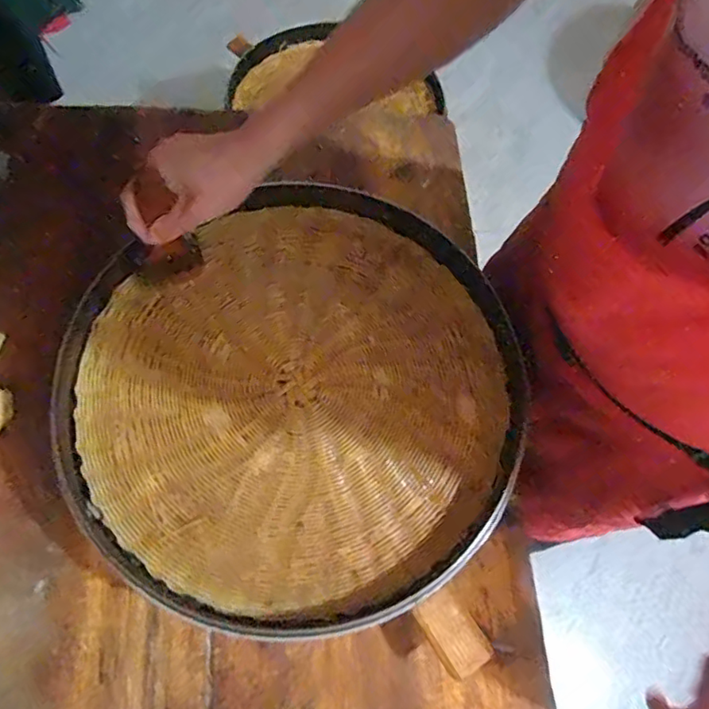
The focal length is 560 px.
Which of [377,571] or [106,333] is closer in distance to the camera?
[377,571]

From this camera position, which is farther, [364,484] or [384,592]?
[364,484]

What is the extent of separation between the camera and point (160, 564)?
506 millimetres

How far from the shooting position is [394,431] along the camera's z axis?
0.57 metres

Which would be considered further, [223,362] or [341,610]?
[223,362]

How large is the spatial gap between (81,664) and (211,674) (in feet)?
0.40

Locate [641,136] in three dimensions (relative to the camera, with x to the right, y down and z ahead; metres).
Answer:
(0.151, -0.115, 0.294)

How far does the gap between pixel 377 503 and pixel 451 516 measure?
0.235 feet

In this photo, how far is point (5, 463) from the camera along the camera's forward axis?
588 mm

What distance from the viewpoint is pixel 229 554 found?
1.683 ft

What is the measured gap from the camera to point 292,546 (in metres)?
0.52

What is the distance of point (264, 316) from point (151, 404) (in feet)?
0.48

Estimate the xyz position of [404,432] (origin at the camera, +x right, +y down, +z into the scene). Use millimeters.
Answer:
(51, 81, 576)

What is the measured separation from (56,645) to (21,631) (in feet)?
0.12

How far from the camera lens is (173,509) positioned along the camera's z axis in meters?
0.52

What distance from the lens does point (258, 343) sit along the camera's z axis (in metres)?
0.60

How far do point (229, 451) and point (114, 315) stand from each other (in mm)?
187

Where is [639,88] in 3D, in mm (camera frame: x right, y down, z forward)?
(143, -134, 281)

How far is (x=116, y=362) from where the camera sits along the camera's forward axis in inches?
22.13

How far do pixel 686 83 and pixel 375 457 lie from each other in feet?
1.33

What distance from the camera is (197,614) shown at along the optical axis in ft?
1.63
